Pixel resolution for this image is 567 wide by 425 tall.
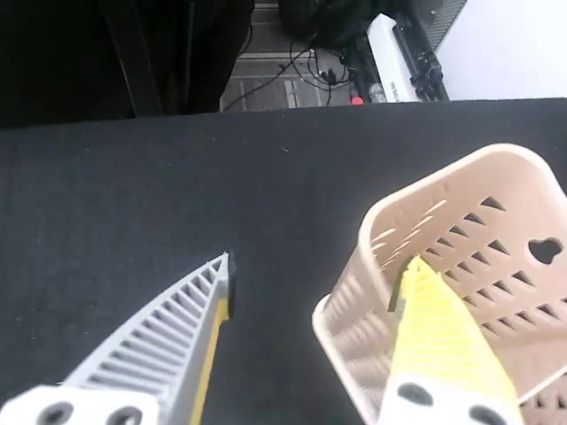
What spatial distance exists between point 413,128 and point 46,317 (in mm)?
319

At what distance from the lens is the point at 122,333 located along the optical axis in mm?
91

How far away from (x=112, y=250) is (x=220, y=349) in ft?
0.34

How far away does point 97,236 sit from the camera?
0.29 m

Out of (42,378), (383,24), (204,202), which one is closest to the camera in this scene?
(42,378)

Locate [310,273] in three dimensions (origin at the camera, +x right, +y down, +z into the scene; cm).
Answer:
(2.7, 4.7, 28.9)

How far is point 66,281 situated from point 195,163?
12.6cm

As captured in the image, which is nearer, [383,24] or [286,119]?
[286,119]

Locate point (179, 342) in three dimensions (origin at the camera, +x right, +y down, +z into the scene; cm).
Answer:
(-2.1, 3.0, 9.1)

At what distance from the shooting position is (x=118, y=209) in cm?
30.2

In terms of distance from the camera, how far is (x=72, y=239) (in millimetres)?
289

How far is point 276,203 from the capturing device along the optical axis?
0.31m

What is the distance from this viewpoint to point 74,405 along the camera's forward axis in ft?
0.23

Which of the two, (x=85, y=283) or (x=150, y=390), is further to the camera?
(x=85, y=283)

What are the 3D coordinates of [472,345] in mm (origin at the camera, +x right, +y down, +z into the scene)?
(44, 30, 89)

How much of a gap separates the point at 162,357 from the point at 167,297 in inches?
0.78

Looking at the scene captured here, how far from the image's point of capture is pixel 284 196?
31.6cm

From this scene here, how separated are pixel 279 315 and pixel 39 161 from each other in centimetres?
22.2

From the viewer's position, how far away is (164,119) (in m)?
0.34

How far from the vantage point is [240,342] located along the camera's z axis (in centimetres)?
26.5

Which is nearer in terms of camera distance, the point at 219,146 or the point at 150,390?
the point at 150,390

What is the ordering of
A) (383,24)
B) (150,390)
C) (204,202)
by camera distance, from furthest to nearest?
(383,24)
(204,202)
(150,390)

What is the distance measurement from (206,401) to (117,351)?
187mm
